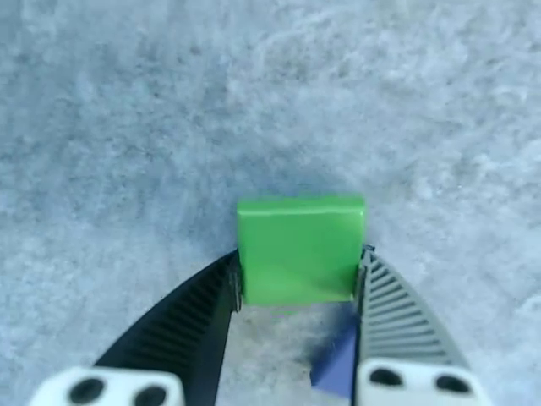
If I'm looking through this camera, how far away is the spot at pixel column 79, row 32? (Unit: cm)
=> About 9.2 cm.
From the camera's point of view, how much farther is the spot at pixel column 45, row 370 than the spot at pixel column 185, row 343? (Unit: cm)
=> About 6.7 cm.
From where this photo was taken, how far away is the spot at pixel column 211, row 392? (Unit: cm)
=> About 9.4 cm.
what is distance of the spot at pixel column 37, row 52 to the camera
(Unit: cm)
=> About 9.4 cm.
I'd like the distance from the camera to the spot at pixel column 136, row 46. (Unit: cm)
=> About 9.3 cm.
Quick one: depth of the spot at pixel column 264, row 116? (Unit: cm)
=> About 10.1 cm.
Give an estimate of the distance between the spot at pixel column 264, row 116 and the spot at pixel column 45, row 370. (Unit: cm)
=> About 13.9 cm.
Estimate, in the real 3D scene, the distance from the spot at pixel column 185, row 343 to the spot at pixel column 37, row 52. (Unit: cm)
=> About 7.9 cm.
